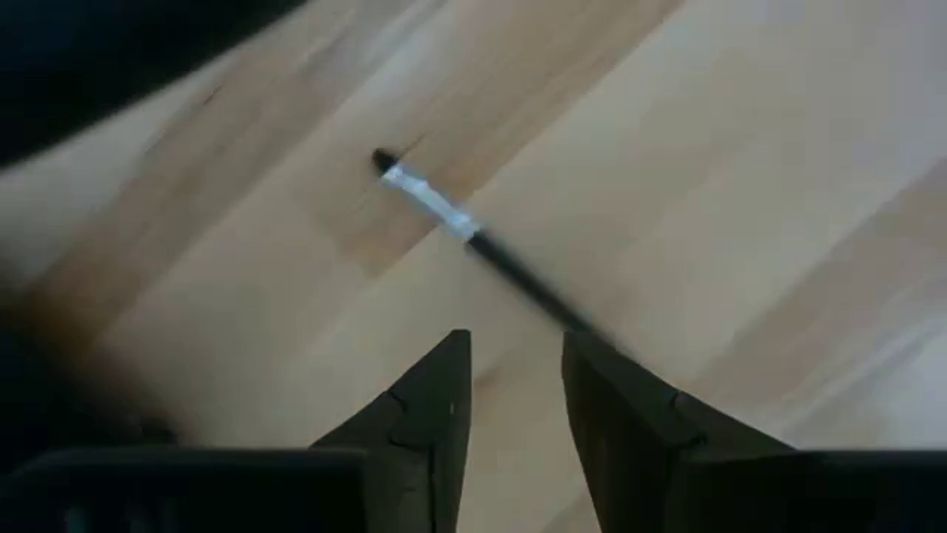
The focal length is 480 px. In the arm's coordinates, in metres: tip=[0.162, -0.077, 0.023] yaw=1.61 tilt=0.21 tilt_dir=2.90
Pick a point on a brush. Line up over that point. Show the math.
Brush: pixel (474, 237)
Going straight down, the gripper lands at: (502, 313)
Error right in the image ≈ -0.009 m
Error up in the image ≈ 0.023 m
Image right, in the arm's axes = (cos(yaw), sin(yaw)) = (cos(1.61), sin(1.61)) = (-0.039, 0.999)
Image up, in the arm's axes = (-sin(yaw), cos(yaw)) = (-0.999, -0.039)
Move = error right × image right + error up × image up = -0.009 × (-0.039, 0.999) + 0.023 × (-0.999, -0.039) = (-0.023, -0.010) m
Goal = tip + move = (0.162, -0.077) + (-0.023, -0.010) = (0.139, -0.087) m
Distance to move = √((-0.023)² + (-0.010)²) = 0.025 m
Lined up before the move (within 0.02 m)? 0.025 ≥ 0.02, so no
